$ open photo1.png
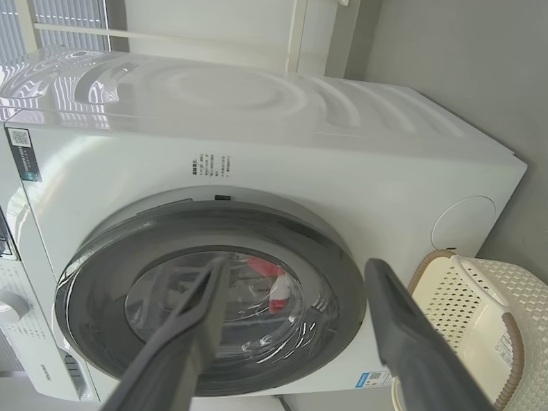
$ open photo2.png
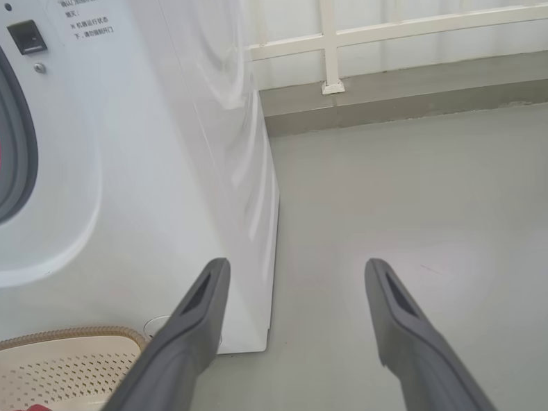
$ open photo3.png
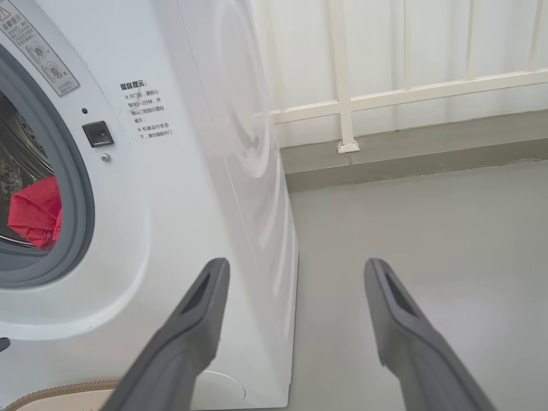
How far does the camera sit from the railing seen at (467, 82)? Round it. 113 centimetres
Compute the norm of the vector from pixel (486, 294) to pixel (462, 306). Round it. 6 centimetres
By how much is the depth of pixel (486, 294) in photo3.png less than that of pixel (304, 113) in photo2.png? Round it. 47 centimetres
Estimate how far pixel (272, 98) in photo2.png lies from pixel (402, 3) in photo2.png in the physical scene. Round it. 50 centimetres
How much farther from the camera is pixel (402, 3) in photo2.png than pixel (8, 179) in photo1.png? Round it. 68 centimetres
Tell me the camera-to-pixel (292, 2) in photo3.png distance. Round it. 114 centimetres
